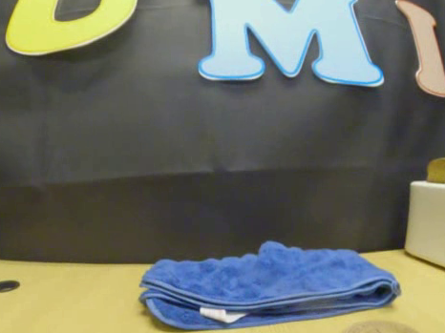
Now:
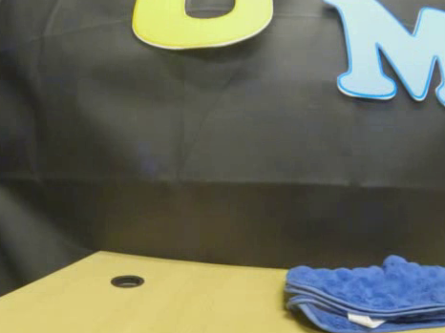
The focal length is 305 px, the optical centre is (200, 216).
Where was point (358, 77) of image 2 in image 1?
[222, 60]
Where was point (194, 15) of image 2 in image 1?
[61, 18]
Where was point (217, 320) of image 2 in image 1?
[75, 319]
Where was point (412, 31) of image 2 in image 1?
[289, 7]
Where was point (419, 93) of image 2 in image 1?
[292, 69]
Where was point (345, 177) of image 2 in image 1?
[209, 165]
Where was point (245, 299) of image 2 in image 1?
[108, 297]
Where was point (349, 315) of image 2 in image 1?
[201, 309]
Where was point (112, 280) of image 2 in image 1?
out of view
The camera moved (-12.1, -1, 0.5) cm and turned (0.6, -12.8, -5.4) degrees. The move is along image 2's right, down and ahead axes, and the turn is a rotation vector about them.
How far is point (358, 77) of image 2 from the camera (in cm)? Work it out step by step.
In image 1: (222, 60)
Lens distortion: too large to triangulate
Estimated depth ≈ 47.2 cm
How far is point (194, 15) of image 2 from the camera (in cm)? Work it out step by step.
In image 1: (61, 18)
Lens distortion: too large to triangulate
Estimated depth ≈ 50.6 cm
